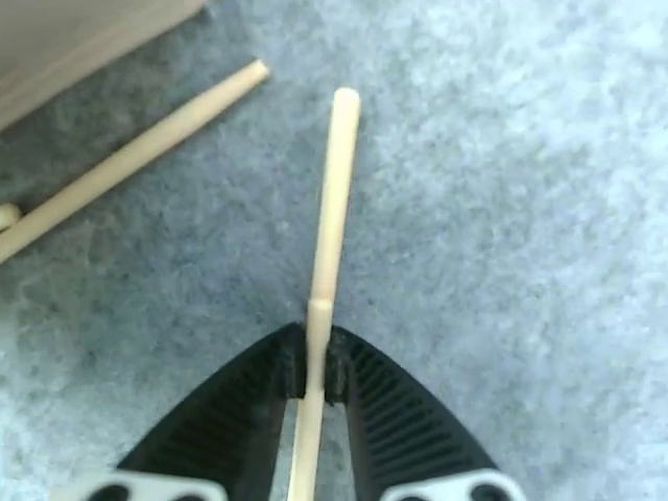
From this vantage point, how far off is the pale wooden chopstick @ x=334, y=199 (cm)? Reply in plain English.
The depth of the pale wooden chopstick @ x=334, y=199 is 11.2 cm.
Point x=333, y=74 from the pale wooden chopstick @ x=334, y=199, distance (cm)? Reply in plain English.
A string stretched from point x=333, y=74 to the pale wooden chopstick @ x=334, y=199 would measure 2.8 cm.
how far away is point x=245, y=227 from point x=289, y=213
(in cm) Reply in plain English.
The 3D distance between point x=289, y=213 and point x=245, y=227 comes to 1.2 cm.
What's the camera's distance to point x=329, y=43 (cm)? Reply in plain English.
Relative to the camera, point x=329, y=43 sits at a depth of 10.2 cm.
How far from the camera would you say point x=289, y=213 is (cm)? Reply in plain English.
The depth of point x=289, y=213 is 11.6 cm.
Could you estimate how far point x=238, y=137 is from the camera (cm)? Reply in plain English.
From where the picture was taken, point x=238, y=137 is about 11.0 cm away.
